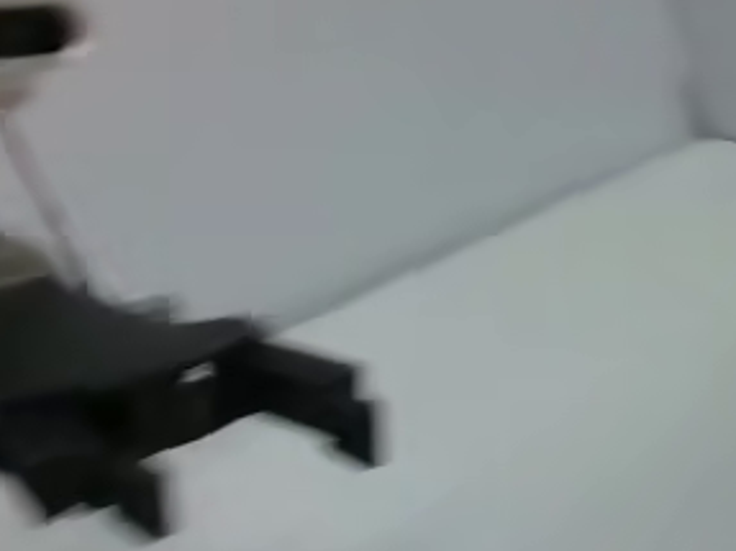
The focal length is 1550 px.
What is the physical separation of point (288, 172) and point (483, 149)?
0.127m

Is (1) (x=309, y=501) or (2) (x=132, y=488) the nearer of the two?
(2) (x=132, y=488)

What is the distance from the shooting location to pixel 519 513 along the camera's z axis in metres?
0.648

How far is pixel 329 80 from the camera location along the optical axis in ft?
3.043

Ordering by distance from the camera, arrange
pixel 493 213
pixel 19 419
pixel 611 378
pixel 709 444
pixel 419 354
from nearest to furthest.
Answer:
pixel 19 419, pixel 709 444, pixel 611 378, pixel 419 354, pixel 493 213

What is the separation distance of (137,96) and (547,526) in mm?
386

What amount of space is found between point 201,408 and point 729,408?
268mm

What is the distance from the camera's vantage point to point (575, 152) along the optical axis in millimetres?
997

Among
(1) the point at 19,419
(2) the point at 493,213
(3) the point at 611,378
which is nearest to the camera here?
(1) the point at 19,419

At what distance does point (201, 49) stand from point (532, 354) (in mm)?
264

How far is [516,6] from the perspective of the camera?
958mm

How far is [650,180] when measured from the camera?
97.5 cm

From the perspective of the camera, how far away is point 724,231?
0.857 metres

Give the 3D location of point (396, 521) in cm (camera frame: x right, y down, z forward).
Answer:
(1.2, 10.9, 68.3)

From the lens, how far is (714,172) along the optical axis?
949 mm

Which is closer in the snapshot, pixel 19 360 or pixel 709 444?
pixel 19 360

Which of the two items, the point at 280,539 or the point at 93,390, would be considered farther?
the point at 280,539

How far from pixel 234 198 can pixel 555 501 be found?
13.65 inches

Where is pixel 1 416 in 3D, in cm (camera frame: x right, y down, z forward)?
(-10.7, 4.2, 47.0)

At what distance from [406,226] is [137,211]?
16.6cm

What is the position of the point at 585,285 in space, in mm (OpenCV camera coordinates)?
(121, 5, 855)

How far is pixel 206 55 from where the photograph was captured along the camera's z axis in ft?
2.949

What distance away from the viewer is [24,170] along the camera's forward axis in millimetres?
878
